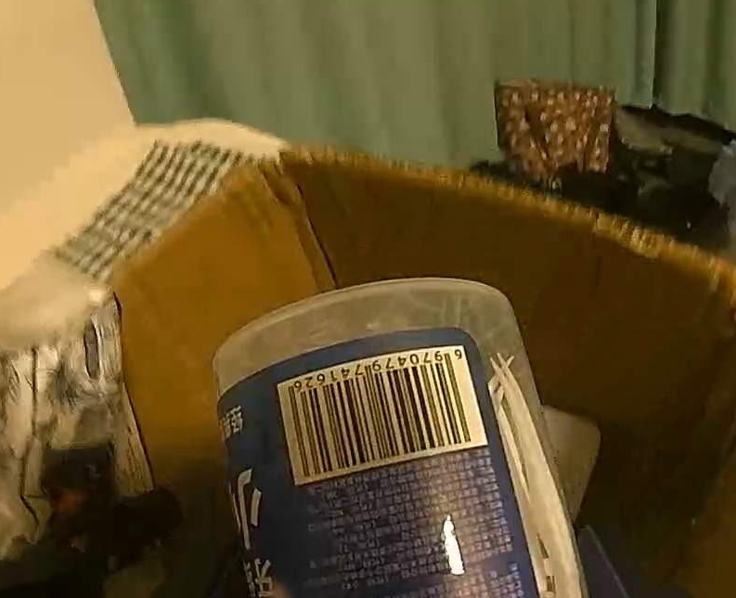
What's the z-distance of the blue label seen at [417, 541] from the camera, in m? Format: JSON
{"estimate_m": 0.077}

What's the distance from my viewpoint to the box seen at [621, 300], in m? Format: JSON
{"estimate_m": 0.159}

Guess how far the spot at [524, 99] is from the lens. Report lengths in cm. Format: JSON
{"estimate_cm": 135.2}

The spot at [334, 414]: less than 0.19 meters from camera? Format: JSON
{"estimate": true}

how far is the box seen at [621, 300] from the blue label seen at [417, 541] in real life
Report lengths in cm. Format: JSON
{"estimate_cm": 11.2}

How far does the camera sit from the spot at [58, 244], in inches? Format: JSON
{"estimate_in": 19.9}

